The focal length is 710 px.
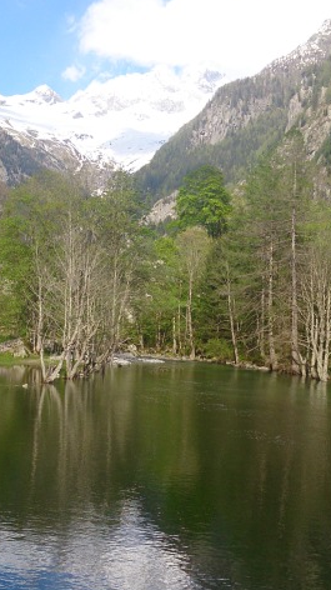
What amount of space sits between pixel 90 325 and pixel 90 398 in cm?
1067

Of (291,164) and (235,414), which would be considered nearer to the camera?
(235,414)

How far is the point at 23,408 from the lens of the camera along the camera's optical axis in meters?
34.3

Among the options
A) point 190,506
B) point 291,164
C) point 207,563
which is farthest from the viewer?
point 291,164

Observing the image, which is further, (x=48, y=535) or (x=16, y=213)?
(x=16, y=213)

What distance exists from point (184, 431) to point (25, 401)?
11553mm

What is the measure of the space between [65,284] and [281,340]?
2698cm

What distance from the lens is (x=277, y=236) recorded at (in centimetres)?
7171

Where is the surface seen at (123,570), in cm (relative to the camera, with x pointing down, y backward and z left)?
(515, -1287, 80)

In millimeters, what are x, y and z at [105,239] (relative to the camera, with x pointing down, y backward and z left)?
(-4712, -60945, 5122)

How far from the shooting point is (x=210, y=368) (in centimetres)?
7236

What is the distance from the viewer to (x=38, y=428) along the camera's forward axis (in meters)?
28.3

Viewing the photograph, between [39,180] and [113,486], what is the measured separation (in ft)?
183

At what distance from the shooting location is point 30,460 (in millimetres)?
21897

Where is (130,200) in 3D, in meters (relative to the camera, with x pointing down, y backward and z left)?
(-8.54, -65.17, 3.18)

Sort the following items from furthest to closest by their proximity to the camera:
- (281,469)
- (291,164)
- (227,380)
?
(291,164) > (227,380) > (281,469)

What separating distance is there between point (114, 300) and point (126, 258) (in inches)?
343

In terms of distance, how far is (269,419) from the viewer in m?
33.6

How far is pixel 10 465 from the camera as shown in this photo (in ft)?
69.2

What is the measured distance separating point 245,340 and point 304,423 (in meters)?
46.9

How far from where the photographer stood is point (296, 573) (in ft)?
42.8

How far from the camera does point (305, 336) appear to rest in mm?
68492

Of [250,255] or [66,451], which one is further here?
[250,255]
